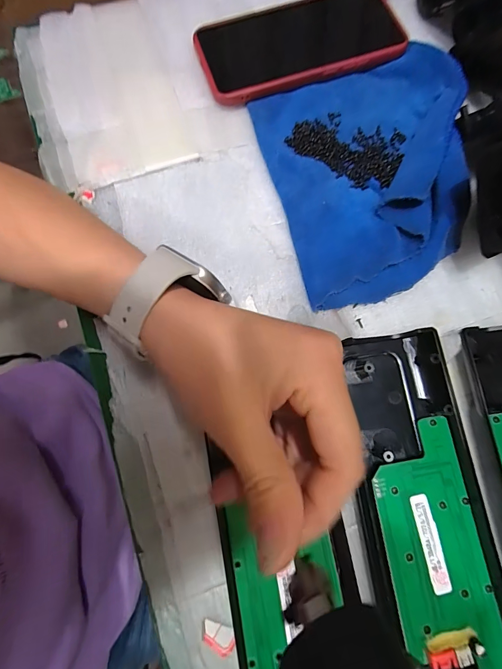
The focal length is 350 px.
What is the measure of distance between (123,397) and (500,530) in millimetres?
239

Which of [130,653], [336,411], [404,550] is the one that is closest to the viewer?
[336,411]

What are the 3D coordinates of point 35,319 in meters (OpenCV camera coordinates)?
(-0.666, -0.059, 1.110)

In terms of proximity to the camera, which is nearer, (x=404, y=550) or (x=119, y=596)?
(x=404, y=550)

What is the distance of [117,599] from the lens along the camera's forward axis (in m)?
0.32

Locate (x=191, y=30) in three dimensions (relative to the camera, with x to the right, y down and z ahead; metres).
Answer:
(-0.049, -0.250, 0.261)

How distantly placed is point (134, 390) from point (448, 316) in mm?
217

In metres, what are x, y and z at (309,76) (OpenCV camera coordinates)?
(0.046, -0.203, 0.249)

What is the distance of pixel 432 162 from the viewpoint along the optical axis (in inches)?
8.60

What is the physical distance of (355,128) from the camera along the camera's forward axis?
0.25m

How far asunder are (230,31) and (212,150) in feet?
0.39

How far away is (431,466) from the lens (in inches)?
8.36

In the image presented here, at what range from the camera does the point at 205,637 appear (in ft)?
0.69

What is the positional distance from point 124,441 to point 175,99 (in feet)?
0.85

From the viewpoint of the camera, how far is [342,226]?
0.785 feet

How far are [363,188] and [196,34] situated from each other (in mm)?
189

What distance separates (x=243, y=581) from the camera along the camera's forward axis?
20.1cm

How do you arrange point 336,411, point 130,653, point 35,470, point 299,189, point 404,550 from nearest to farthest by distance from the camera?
point 336,411
point 404,550
point 299,189
point 35,470
point 130,653

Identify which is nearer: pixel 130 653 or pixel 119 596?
pixel 119 596

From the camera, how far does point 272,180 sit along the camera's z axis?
246 mm

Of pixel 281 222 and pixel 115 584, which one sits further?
pixel 115 584

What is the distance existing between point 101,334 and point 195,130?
16.8 centimetres

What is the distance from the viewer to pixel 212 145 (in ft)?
0.83
